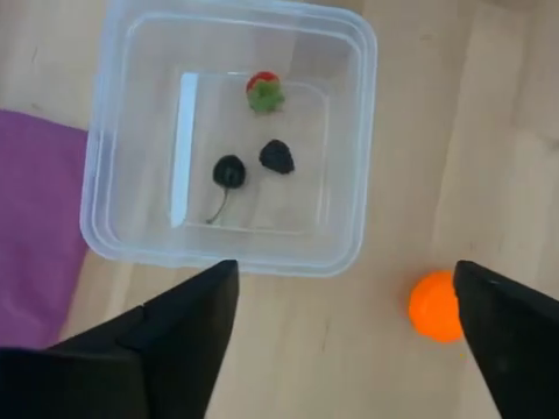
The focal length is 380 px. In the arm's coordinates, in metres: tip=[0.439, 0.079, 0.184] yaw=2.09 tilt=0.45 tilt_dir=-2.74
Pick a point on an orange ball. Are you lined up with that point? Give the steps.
Orange ball: pixel (433, 302)
Spot straight below the gripper: (320, 264)
Gap right in the image ≈ 0.086 m
Gap up in the image ≈ -0.029 m
Image right, in the arm's axes = (cos(yaw), sin(yaw)) = (cos(2.09), sin(2.09)) = (-0.496, 0.868)
Image up, in the arm's axes = (-sin(yaw), cos(yaw)) = (-0.868, -0.496)
Move = gap right · image right + gap up · image up = 0.086 · (-0.496, 0.868) + (-0.029) · (-0.868, -0.496) = (-0.017, 0.089) m
Target = tip + move = (0.439, 0.079) + (-0.017, 0.089) = (0.422, 0.168) m
Distance to move = √((-0.017)² + 0.089²) = 0.091 m
Lined up (within 0.02 m)? 0.091 ≥ 0.02, so no
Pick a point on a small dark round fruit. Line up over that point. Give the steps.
Small dark round fruit: pixel (276, 157)
Spot straight below the gripper: (320, 264)
Gap right in the image ≈ -0.030 m
Gap up in the image ≈ 0.077 m
Image right, in the arm's axes = (cos(yaw), sin(yaw)) = (cos(2.09), sin(2.09)) = (-0.496, 0.868)
Image up, in the arm's axes = (-sin(yaw), cos(yaw)) = (-0.868, -0.496)
Move = gap right · image right + gap up · image up = -0.030 · (-0.496, 0.868) + 0.077 · (-0.868, -0.496) = (-0.052, -0.064) m
Target = tip + move = (0.439, 0.079) + (-0.052, -0.064) = (0.387, 0.015) m
Distance to move = √((-0.052)² + (-0.064)²) = 0.082 m
Lined up before moving (within 0.02 m)? 0.082 ≥ 0.02, so no
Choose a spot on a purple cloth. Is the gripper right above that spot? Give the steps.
Purple cloth: pixel (12, 246)
Spot straight below the gripper: (320, 264)
Gap right in the image ≈ -0.222 m
Gap up in the image ≈ 0.011 m
Image right, in the arm's axes = (cos(yaw), sin(yaw)) = (cos(2.09), sin(2.09)) = (-0.496, 0.868)
Image up, in the arm's axes = (-sin(yaw), cos(yaw)) = (-0.868, -0.496)
Move = gap right · image right + gap up · image up = -0.222 · (-0.496, 0.868) + 0.011 · (-0.868, -0.496) = (0.101, -0.198) m
Target = tip + move = (0.439, 0.079) + (0.101, -0.198) = (0.540, -0.119) m
Distance to move = √(0.101² + (-0.198)²) = 0.222 m
Lined up (within 0.02 m)? 0.222 ≥ 0.02, so no
